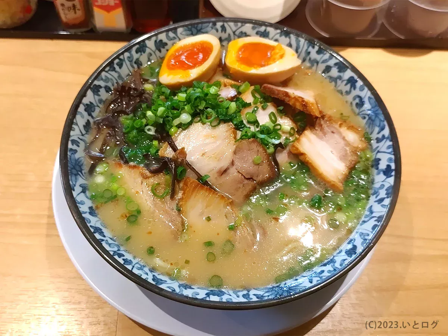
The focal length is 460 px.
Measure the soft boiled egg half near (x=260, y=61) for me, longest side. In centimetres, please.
5 centimeters.
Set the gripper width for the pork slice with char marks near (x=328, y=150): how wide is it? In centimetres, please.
5 centimeters.
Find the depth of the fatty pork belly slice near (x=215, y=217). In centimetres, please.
28 centimeters.
